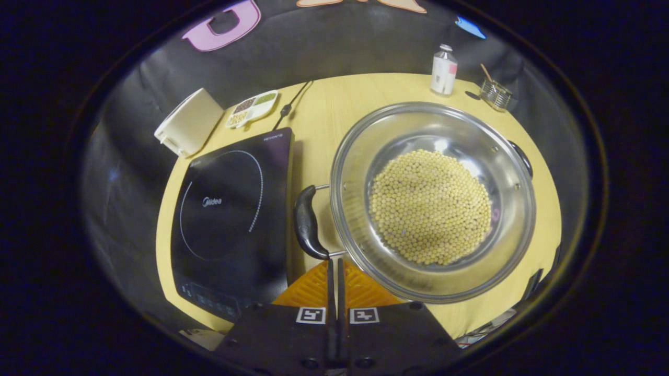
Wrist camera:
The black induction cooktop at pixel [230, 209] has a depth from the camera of 19.2 cm.
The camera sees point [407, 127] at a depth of 21.1 cm.
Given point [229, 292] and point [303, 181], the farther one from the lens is point [303, 181].
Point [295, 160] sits 28.1 cm from the camera.
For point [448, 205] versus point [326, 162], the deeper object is point [326, 162].
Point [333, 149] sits 27.9 cm from the camera.
